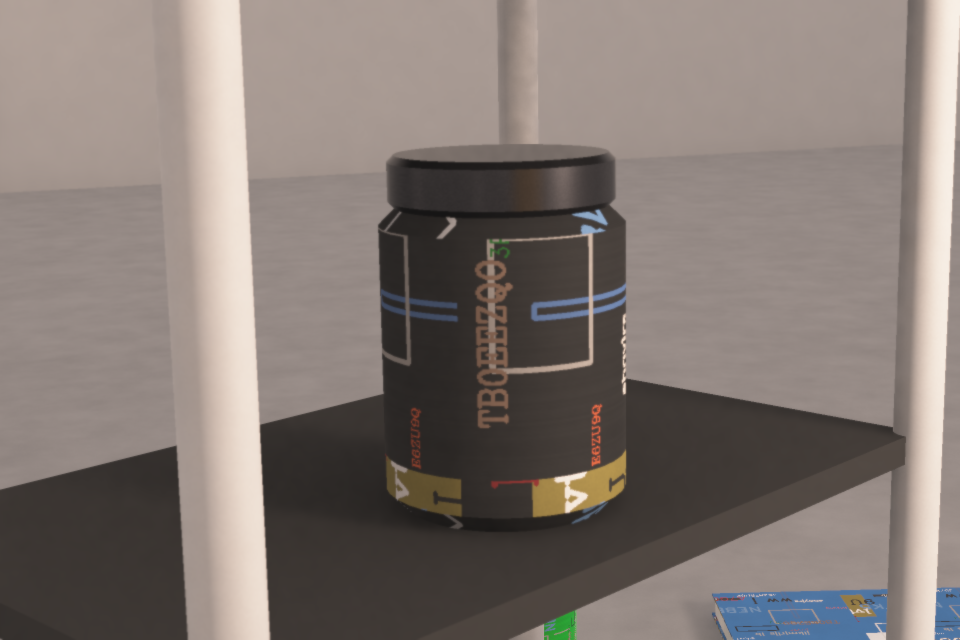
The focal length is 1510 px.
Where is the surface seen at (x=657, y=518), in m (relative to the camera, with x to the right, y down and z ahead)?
(0.050, 0.056, 0.428)

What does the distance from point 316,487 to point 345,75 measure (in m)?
3.00

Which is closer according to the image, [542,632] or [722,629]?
[542,632]

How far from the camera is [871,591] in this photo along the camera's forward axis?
0.83 meters

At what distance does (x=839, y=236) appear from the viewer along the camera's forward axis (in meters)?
2.28

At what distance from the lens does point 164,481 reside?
47.2 cm

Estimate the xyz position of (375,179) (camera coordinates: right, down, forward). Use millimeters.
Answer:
(-228, -306, 3291)

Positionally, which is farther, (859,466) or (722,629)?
(722,629)

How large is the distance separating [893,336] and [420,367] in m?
1.22

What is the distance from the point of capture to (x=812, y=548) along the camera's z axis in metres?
0.93

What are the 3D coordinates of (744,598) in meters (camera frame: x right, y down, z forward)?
(0.144, 0.151, 0.820)

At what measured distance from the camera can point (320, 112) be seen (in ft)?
11.09

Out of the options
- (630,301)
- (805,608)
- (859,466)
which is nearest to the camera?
(859,466)

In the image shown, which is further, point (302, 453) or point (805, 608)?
point (805, 608)

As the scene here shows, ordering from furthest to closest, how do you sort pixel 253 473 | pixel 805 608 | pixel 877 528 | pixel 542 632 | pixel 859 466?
pixel 877 528 → pixel 805 608 → pixel 542 632 → pixel 859 466 → pixel 253 473

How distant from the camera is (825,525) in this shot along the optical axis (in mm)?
974

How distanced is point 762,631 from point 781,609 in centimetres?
3.3

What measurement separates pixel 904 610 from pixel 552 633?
201 millimetres

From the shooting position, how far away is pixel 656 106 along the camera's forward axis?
3687 mm

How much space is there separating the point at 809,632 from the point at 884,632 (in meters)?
0.04

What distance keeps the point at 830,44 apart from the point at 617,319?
11.784ft

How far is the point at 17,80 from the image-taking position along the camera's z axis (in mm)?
3131

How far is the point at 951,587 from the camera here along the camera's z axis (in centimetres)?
83.0
